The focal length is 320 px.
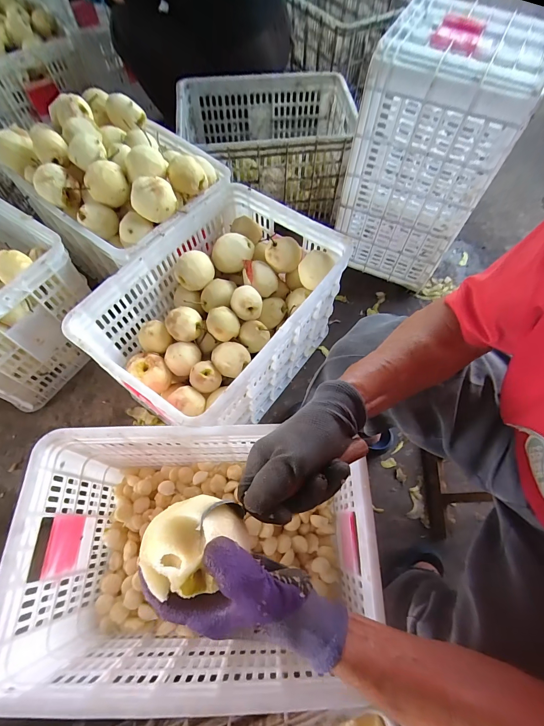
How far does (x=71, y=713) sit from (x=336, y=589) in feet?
1.37

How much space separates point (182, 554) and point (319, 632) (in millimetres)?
116

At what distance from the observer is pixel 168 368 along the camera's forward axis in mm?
736

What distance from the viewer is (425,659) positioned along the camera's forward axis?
0.735 ft

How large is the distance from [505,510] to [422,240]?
687 mm

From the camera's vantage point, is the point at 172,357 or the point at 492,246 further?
the point at 492,246

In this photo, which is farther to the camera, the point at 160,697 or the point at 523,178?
the point at 523,178

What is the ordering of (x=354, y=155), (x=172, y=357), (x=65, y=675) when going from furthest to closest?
(x=354, y=155) → (x=172, y=357) → (x=65, y=675)

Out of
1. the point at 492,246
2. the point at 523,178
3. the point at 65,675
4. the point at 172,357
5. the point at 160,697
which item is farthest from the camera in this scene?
the point at 523,178

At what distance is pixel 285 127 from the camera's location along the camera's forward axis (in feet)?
4.01

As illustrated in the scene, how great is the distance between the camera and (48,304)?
74.5 centimetres

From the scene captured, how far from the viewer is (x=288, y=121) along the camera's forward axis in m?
1.22

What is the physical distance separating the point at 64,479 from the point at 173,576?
454 mm

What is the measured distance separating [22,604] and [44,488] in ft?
0.53

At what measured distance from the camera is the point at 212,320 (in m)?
0.72

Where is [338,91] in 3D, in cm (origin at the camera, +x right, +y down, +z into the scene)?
(21.6, -86.7, 114.5)

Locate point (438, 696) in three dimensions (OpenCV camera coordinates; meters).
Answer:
(0.119, 0.241, 0.205)

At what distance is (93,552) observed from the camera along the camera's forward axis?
60.1cm

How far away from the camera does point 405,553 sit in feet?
2.22

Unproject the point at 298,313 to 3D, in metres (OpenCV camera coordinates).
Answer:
(0.050, -0.086, 0.622)

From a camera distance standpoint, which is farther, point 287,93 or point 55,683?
point 287,93

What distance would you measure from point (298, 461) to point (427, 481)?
66.5cm

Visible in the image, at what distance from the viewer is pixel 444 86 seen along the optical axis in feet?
2.09
